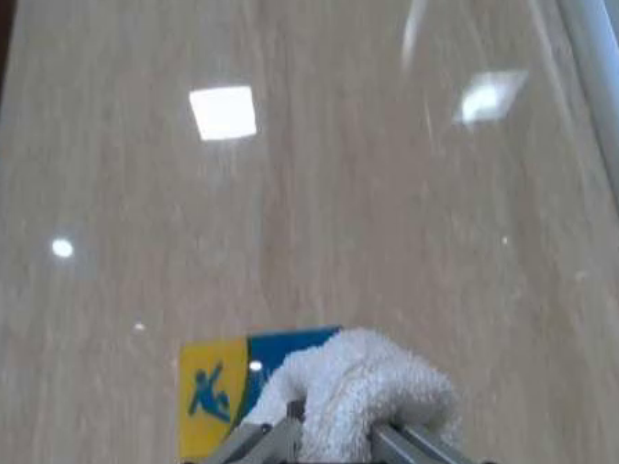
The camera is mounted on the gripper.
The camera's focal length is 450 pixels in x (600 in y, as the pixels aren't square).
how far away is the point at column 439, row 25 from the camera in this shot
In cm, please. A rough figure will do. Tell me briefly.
Somewhere near 39 centimeters.
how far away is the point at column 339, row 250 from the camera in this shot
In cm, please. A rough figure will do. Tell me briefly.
Somewhere near 32 centimeters.
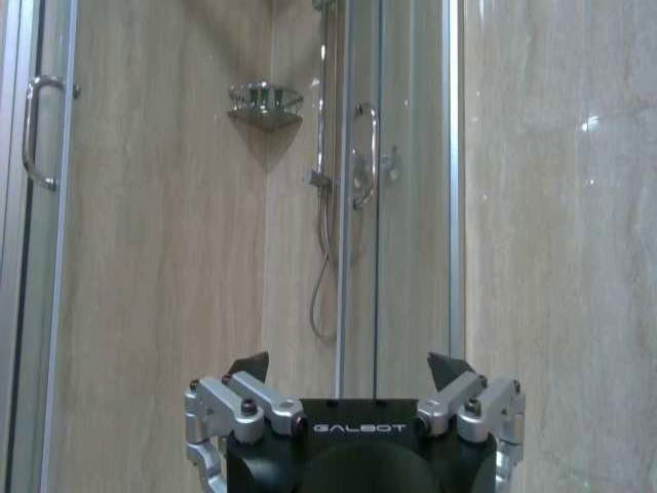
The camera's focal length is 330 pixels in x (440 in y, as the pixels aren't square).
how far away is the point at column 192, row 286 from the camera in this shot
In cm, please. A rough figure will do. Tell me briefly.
Somewhere near 120 centimeters.
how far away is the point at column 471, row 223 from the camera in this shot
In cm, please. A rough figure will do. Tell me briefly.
Somewhere near 88 centimeters.
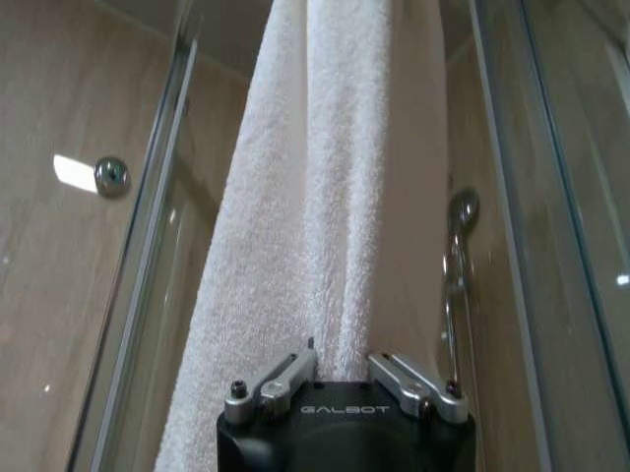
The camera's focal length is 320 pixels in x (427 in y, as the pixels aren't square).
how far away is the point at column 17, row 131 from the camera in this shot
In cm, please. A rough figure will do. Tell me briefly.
Somewhere near 86 centimeters.
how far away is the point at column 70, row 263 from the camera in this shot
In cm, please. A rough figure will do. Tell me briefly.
Somewhere near 82 centimeters.
